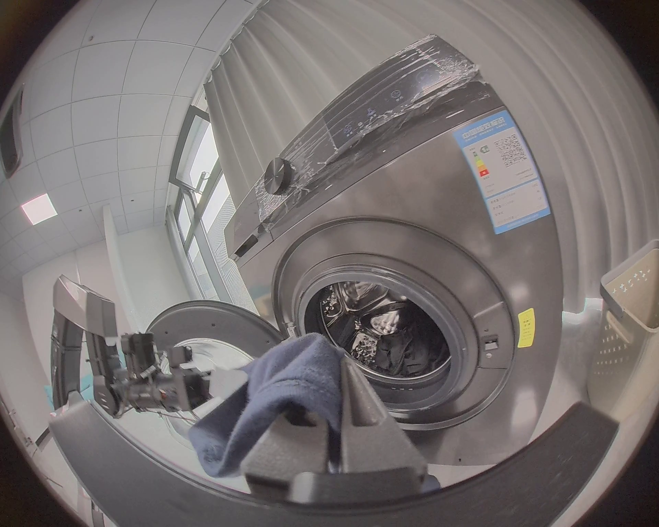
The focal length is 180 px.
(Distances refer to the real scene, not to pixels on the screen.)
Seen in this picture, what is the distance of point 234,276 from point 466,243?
245.5 cm

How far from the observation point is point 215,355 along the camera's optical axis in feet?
1.051

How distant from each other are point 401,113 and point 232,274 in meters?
2.489

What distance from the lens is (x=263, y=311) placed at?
0.450m

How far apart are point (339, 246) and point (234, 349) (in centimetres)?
33.4

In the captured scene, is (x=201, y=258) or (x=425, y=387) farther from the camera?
(x=201, y=258)

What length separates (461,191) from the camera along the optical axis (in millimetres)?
147

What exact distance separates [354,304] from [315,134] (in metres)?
0.576

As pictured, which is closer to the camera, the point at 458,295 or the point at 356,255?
the point at 458,295

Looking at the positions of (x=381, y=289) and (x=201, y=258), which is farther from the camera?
(x=201, y=258)

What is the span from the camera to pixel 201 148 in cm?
181.4

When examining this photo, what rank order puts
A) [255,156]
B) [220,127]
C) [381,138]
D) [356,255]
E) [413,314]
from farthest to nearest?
[220,127] → [255,156] → [413,314] → [356,255] → [381,138]

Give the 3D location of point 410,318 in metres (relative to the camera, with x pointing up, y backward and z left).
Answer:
(-0.182, -0.533, -0.261)

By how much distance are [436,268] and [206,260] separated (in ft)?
9.591

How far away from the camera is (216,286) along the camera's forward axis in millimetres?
2372

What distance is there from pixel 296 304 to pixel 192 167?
3090 mm

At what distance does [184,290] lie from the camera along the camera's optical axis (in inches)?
113.24

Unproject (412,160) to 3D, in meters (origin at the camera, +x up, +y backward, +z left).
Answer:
(0.109, -0.163, -0.088)

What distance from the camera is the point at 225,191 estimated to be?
179.1 cm

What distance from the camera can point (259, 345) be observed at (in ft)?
1.208

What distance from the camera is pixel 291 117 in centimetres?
79.1

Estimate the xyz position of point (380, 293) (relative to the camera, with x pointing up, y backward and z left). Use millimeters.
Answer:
(-101, -575, -169)

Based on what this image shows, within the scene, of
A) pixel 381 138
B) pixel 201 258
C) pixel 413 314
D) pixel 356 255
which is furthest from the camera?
pixel 201 258
